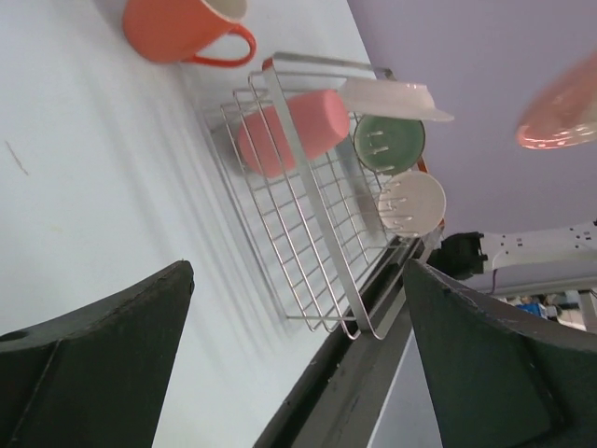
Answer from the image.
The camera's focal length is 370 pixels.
which direction does the pink cup at x=320, y=114 need to be dragged to reach the mug at x=166, y=30, right or left?
left

If the pink cup at x=320, y=114 is your reference, is the mug at x=166, y=30 up or down in this image?
up

